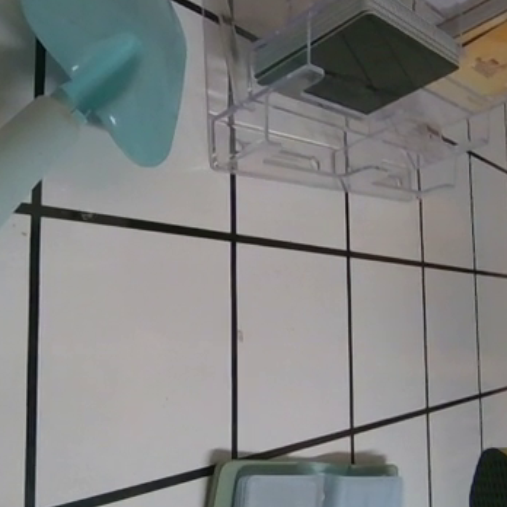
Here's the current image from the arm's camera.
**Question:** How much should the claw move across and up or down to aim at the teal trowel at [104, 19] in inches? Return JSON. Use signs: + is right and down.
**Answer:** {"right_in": -1.1, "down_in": -2.4}

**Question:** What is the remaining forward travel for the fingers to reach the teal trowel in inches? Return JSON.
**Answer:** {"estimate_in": 5.2}

